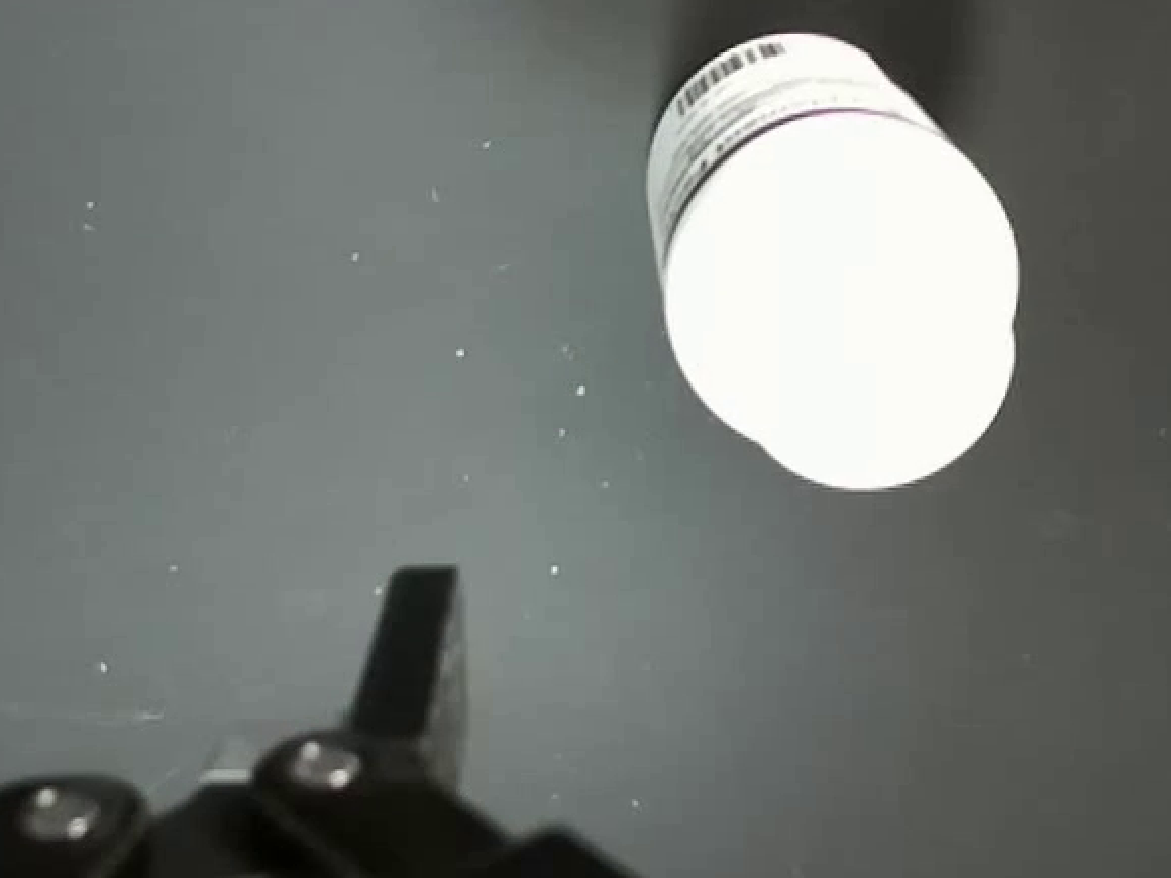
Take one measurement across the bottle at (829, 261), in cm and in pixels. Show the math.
Actual size ≈ 5.1 cm
Edge pixels: (663, 288), (1012, 233)
Apparent size = √((1012 - 663)² + (288 - 233)²) = 353 px
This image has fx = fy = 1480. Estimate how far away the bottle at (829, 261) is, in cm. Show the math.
Depth = focal length · actual size / apparent size = 1480 · 5.1 / 353 = 21.4 cm
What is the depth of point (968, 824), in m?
0.380
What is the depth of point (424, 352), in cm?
31.9
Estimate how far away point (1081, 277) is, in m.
0.313
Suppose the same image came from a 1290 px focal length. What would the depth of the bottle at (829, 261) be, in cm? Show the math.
Depth = focal length · actual size / apparent size = 1290 · 5.1 / 353 = 18.6 cm
